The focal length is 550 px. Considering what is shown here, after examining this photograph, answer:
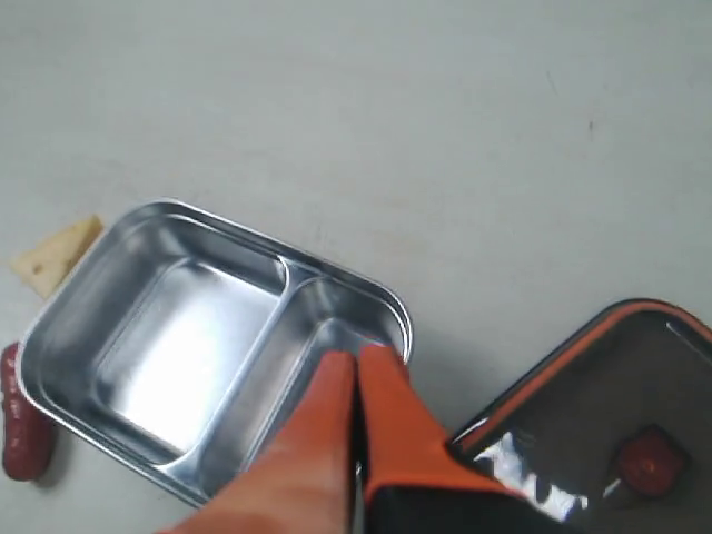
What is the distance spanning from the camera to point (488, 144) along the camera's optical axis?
1.453 feet

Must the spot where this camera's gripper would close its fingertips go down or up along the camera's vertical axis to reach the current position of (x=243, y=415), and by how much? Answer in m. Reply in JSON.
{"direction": "down", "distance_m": 0.070}

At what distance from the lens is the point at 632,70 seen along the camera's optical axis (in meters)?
0.463

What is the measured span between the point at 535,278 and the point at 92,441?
0.292m

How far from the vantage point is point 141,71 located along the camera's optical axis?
0.524 m

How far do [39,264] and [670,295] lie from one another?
0.434 meters

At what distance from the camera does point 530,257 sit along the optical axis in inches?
15.44

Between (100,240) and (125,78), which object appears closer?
(100,240)

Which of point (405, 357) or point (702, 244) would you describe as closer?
point (405, 357)

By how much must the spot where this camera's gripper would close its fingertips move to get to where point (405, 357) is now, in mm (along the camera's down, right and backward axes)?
(30, 27, -189)

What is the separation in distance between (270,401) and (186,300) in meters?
0.101

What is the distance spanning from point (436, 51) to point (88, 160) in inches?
12.64

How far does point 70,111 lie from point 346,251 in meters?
0.300

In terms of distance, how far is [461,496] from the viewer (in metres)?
0.066

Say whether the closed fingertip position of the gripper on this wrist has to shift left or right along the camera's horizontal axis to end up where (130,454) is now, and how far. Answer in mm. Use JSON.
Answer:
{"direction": "left", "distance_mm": 126}

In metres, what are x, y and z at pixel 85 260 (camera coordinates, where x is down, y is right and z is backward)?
(0.011, -0.169, -0.348)

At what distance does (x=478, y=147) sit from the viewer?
0.443 m

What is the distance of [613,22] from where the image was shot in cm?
49.0

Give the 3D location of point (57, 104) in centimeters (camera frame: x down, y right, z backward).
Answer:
(-13.0, -27.5, -51.4)

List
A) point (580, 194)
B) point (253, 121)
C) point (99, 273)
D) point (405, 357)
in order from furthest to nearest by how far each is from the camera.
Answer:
1. point (253, 121)
2. point (580, 194)
3. point (99, 273)
4. point (405, 357)

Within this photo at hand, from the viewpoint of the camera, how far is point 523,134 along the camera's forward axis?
1.456 feet

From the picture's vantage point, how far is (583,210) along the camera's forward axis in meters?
0.406

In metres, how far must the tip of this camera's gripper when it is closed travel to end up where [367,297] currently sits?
0.222

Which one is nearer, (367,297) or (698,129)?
(367,297)

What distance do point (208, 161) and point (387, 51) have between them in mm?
191

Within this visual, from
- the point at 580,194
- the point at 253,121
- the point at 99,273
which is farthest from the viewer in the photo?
the point at 253,121

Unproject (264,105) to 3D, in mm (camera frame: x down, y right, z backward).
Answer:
(-123, -80, -489)
